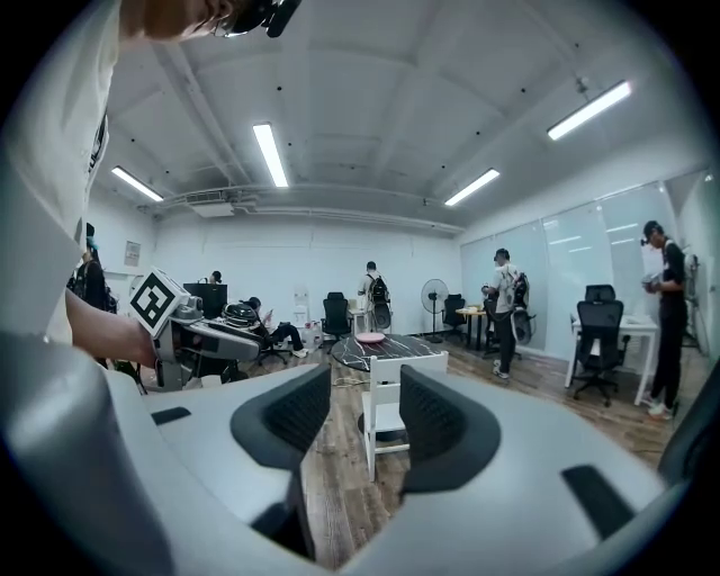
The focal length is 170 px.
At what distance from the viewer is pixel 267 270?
3281 mm

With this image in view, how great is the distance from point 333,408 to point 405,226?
3.914m

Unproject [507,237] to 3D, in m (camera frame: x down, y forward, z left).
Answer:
(-0.942, 2.674, -2.831)

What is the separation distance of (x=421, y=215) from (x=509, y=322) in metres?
3.146

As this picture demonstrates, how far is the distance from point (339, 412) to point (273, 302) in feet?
8.564

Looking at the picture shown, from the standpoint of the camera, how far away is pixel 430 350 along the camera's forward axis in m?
1.124

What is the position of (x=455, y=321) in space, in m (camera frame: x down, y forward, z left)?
(0.802, 3.580, -2.104)

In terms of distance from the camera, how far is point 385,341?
1.383m

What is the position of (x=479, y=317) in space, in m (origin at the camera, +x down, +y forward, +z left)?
(0.585, 2.761, -2.154)

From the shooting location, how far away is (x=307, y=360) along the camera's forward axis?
2567 millimetres

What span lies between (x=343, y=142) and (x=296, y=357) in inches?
148.87

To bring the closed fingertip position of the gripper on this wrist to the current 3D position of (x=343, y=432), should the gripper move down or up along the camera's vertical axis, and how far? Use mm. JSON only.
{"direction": "down", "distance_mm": 1114}

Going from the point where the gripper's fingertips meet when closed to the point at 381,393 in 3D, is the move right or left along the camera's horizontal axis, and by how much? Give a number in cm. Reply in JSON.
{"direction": "right", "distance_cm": 9.2}

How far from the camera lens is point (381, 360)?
686 mm

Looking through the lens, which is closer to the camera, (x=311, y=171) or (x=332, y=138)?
(x=332, y=138)

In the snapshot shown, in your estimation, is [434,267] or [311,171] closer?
[311,171]

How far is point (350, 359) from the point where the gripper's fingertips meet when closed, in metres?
0.991

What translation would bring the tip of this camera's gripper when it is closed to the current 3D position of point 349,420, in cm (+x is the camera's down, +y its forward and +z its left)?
(111.8, 115.5, 11.1)

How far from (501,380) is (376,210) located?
3.857 meters

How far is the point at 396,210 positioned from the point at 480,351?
136.48 inches

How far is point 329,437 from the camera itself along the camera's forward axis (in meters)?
1.046

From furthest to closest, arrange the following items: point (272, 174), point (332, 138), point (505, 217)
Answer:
point (505, 217), point (332, 138), point (272, 174)

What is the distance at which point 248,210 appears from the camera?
9.534ft

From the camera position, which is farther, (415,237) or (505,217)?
(415,237)

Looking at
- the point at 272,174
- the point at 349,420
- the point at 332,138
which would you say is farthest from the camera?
the point at 332,138

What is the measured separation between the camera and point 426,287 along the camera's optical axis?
3610 millimetres

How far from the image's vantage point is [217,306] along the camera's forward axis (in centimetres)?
161.8
